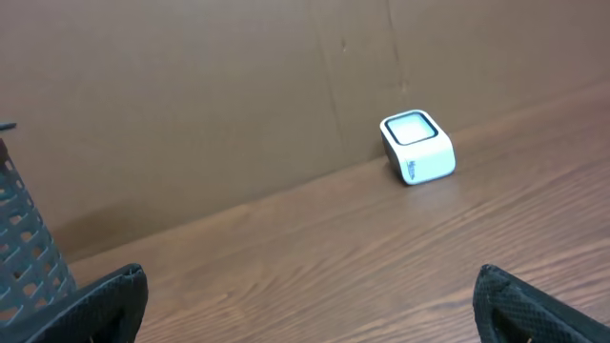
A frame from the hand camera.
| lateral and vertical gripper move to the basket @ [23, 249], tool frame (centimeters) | left 29.0, down 13.7 |
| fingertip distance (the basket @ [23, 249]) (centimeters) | 36.6 |
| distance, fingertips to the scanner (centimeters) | 45.0 |
